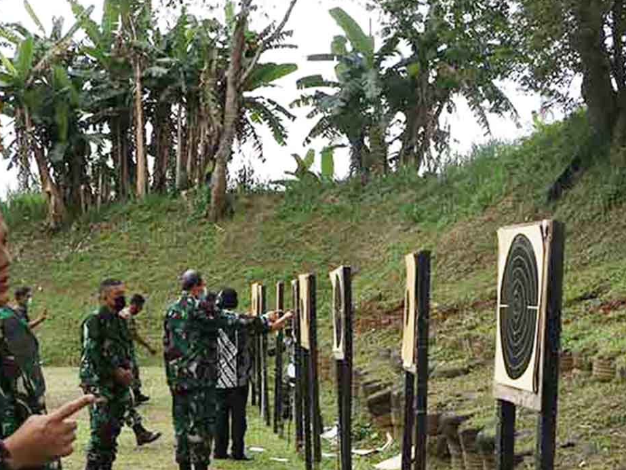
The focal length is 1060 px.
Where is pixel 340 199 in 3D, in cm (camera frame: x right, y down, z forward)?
(70, -88, 2645)

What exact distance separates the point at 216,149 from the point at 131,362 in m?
18.0

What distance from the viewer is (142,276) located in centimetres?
2488

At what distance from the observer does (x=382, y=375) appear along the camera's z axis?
12.6 m

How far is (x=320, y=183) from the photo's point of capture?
27.4 m

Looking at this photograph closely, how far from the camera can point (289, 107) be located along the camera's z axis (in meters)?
27.1

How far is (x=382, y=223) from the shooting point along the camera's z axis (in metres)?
24.7

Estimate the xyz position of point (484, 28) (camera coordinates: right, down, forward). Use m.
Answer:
(2.66, -3.18, 16.52)

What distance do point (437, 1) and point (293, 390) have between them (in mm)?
7949

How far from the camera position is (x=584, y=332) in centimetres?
1097

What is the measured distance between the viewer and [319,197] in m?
26.9

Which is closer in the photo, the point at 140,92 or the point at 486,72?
the point at 486,72

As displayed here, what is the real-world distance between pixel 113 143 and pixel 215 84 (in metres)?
3.78

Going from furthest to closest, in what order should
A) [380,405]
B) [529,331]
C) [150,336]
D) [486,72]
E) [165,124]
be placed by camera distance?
[165,124], [150,336], [486,72], [380,405], [529,331]

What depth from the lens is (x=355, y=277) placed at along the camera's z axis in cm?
2234

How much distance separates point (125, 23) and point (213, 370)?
761 inches

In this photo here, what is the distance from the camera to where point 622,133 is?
1732cm

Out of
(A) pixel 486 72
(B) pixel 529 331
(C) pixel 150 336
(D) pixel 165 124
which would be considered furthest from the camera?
(D) pixel 165 124

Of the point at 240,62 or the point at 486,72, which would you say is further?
the point at 240,62

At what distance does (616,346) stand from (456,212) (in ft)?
42.7

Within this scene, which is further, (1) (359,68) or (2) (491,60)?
(1) (359,68)

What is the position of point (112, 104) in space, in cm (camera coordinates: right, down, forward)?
(-512, -331, 2773)

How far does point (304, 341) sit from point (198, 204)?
1784cm
